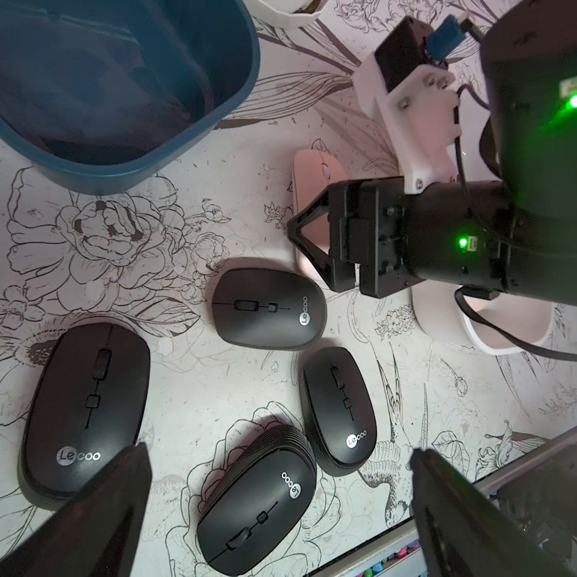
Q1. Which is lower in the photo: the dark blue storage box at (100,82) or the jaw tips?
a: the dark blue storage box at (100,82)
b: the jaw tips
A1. b

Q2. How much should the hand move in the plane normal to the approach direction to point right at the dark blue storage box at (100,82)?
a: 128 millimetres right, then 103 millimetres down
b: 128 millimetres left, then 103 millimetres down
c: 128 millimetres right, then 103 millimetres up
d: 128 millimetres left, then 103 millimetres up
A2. d

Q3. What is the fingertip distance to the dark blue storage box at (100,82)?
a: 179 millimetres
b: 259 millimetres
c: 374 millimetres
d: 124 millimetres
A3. b

